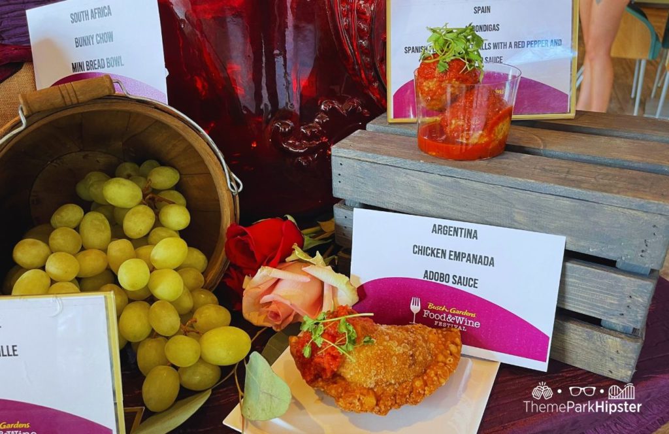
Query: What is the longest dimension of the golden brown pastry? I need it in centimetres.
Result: 10.8 centimeters
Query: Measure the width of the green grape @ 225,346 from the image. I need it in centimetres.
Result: 2.6 centimeters
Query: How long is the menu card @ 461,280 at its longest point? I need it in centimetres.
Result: 15.1 centimeters
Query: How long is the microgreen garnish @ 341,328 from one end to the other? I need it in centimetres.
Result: 4.6 centimeters
